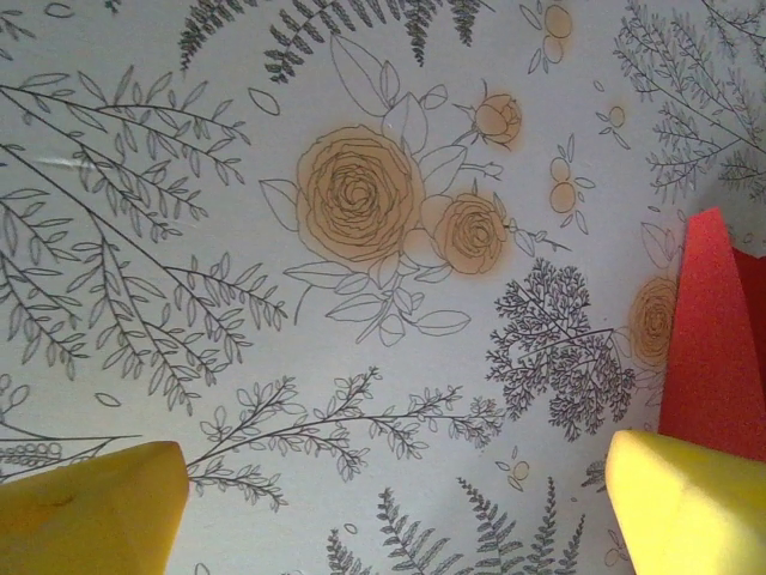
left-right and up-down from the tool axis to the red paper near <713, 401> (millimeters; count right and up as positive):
[+129, -50]
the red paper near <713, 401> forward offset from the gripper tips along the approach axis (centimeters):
7.8
